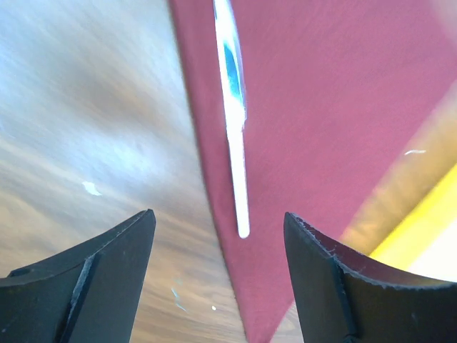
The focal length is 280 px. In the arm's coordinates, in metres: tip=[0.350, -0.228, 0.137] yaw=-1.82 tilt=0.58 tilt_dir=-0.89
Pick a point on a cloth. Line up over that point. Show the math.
Cloth: at (346, 75)
Spot straight below the gripper: (172, 153)
Gap right in the image ≈ 0.186 m
Gap up in the image ≈ 0.066 m
Image right, in the arm's axes = (cos(yaw), sin(yaw)) = (cos(-1.82), sin(-1.82)) = (-0.247, -0.969)
Image up, in the arm's axes = (-sin(yaw), cos(yaw)) = (0.969, -0.247)
Move = gap right × image right + gap up × image up = 0.186 × (-0.247, -0.969) + 0.066 × (0.969, -0.247) = (0.018, -0.197) m
New position = tip + move = (0.350, -0.228) + (0.018, -0.197) = (0.368, -0.425) m
Length of the move = √(0.018² + (-0.197)²) = 0.198 m
Lined up before the move (within 0.02 m)? 0.198 ≥ 0.02, so no
